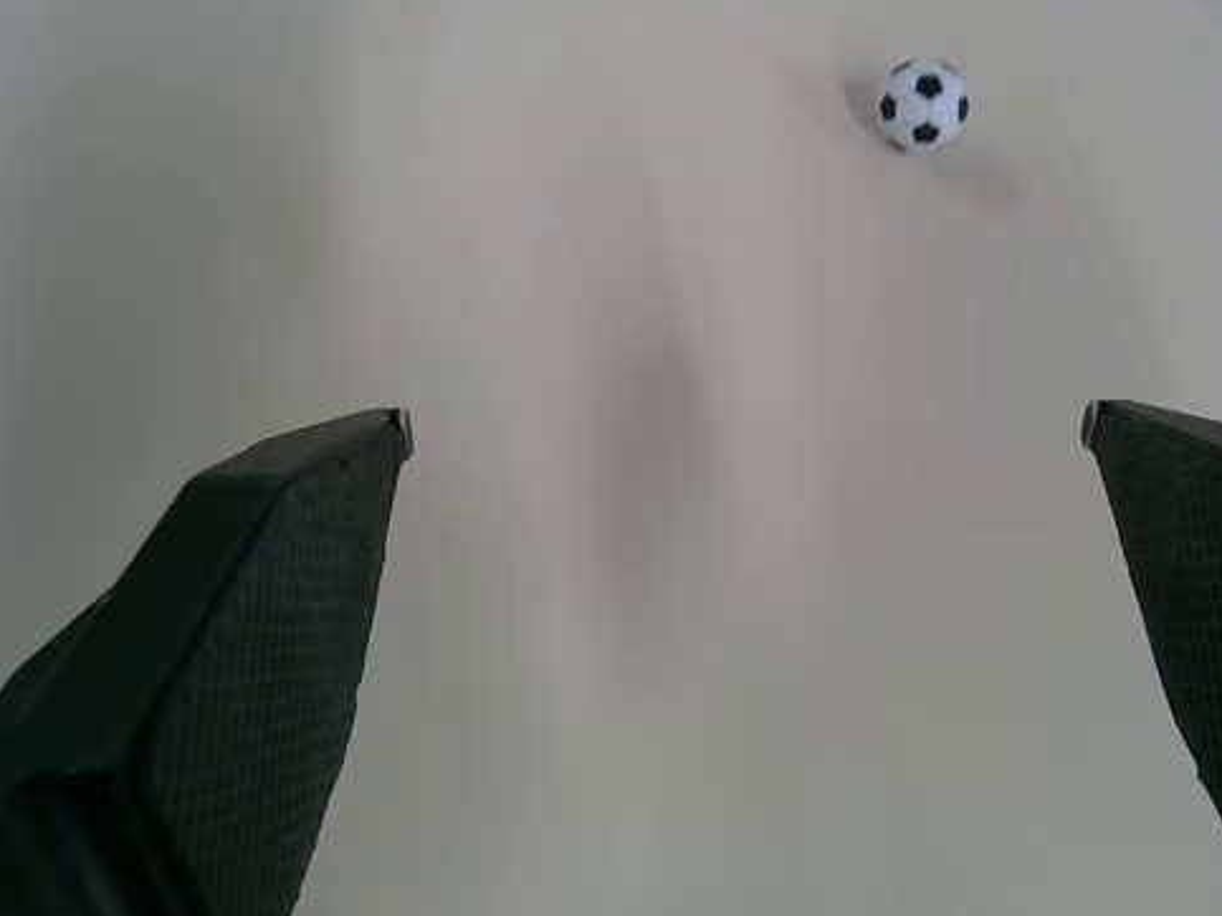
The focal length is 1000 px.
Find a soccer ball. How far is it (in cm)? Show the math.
Pixel: (922, 105)
Endpoints: (923, 61), (923, 150)
Apparent size = 150 − 61 = 89 px
Physical size ≈ 2.2 cm
Depth = focal length × physical size ÷ apparent size = 1000 × 2.2 ÷ 89 = 24.7 cm
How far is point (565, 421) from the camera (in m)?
0.190
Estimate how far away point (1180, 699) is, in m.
0.085
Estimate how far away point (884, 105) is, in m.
0.253
